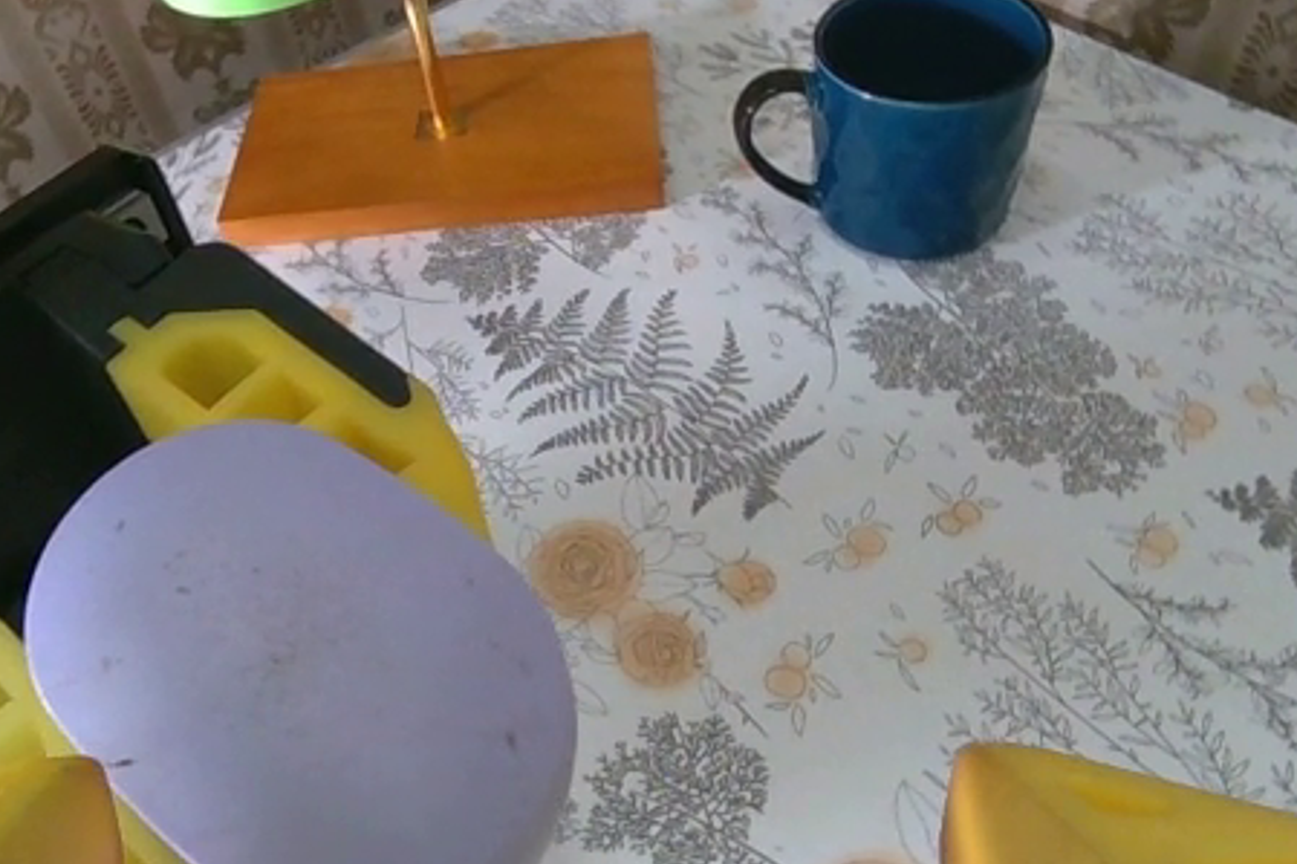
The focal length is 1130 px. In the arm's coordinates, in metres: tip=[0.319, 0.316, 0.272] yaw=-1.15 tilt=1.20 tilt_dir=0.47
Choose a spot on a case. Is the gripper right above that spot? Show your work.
Case: at (307, 666)
Where the gripper would land: (538, 828)
Gap right in the image ≈ -0.020 m
Gap up in the image ≈ 0.014 m
Image right, in the arm's axes = (cos(yaw), sin(yaw)) = (cos(-1.15), sin(-1.15)) = (0.408, -0.913)
Image up, in the arm's axes = (-sin(yaw), cos(yaw)) = (0.913, 0.408)
Move = gap right × image right + gap up × image up = -0.020 × (0.408, -0.913) + 0.014 × (0.913, 0.408) = (0.005, 0.024) m
Goal = tip + move = (0.319, 0.316) + (0.005, 0.024) = (0.324, 0.340) m
Length of the move = √(0.005² + 0.024²) = 0.025 m
Lined up (within 0.02 m)? 0.025 ≥ 0.02, so no
